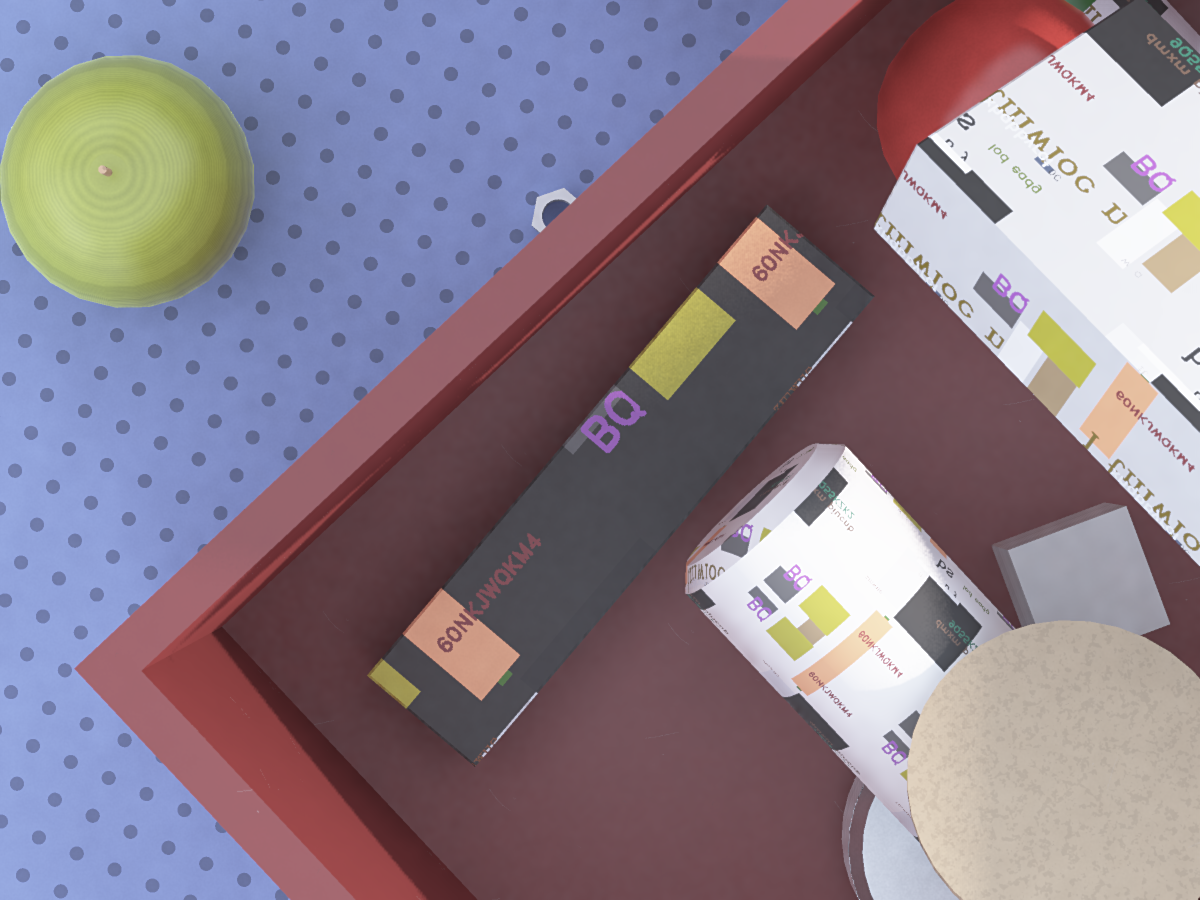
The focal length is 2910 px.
please estimate depth for the surface at <996, 366>
Roughly is fine.
=> 37 inches
Find the depth of the box seen at <620, 485>. Roughly is fine.
=> 36 inches
Guess how far the block seen at <1082, 572> is from the lens. Roughly is fine.
=> 36 inches
The surface at <856, 152> and the box seen at <620, 485>: distance? Roughly is fine.
=> 5 inches
i need the depth for the surface at <755, 141>
Roughly is fine.
=> 37 inches
What's the depth of the surface at <311, 295> in this frame? Roughly is fine.
=> 37 inches
ok so the surface at <856, 152> and the surface at <487, 285>, which one is further away from the camera in this shot
=> the surface at <856, 152>
Say the depth of the surface at <567, 565>. Roughly is fine.
=> 36 inches
